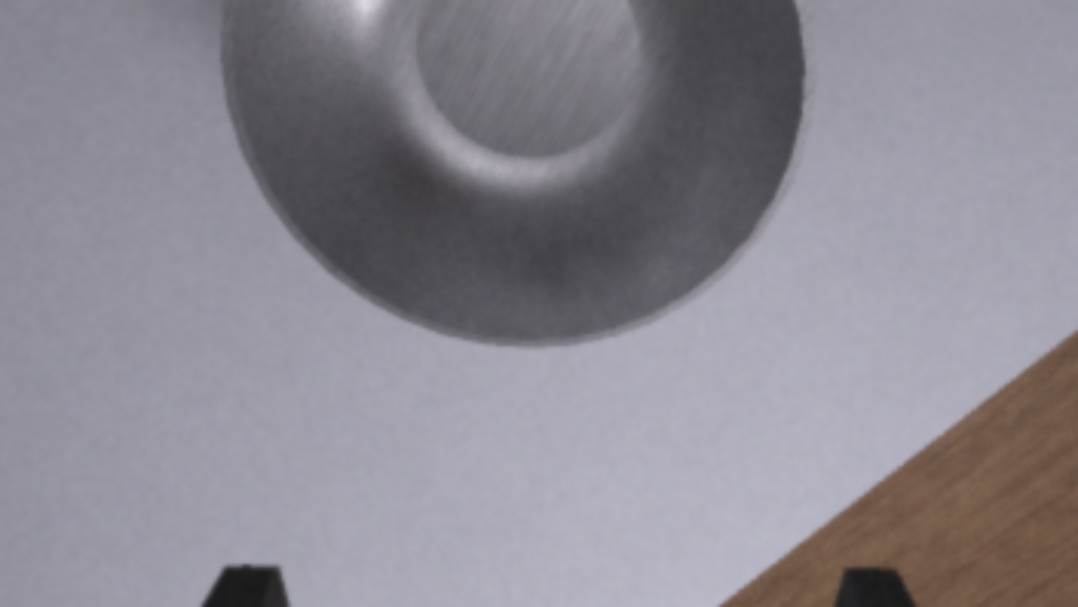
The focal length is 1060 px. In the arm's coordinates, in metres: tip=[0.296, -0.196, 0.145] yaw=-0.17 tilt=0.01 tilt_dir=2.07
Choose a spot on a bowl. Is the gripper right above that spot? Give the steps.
Bowl: pixel (519, 56)
Going straight down, the gripper lands at: (573, 31)
Error right in the image ≈ -0.016 m
Error up in the image ≈ -0.008 m
Image right, in the arm's axes = (cos(yaw), sin(yaw)) = (cos(-0.17), sin(-0.17)) = (0.986, -0.169)
Image up, in the arm's axes = (-sin(yaw), cos(yaw)) = (0.169, 0.986)
Move = error right * image right + error up * image up = -0.016 * (0.986, -0.169) + (-0.008) * (0.169, 0.986) = (-0.017, -0.005) m
Goal = tip + move = (0.296, -0.196) + (-0.017, -0.005) = (0.279, -0.201) m
Length of the move = sqrt((-0.017)^2 + (-0.005)^2) = 0.018 m
Lined up (within 0.02 m)? 0.018 < 0.02, so yes
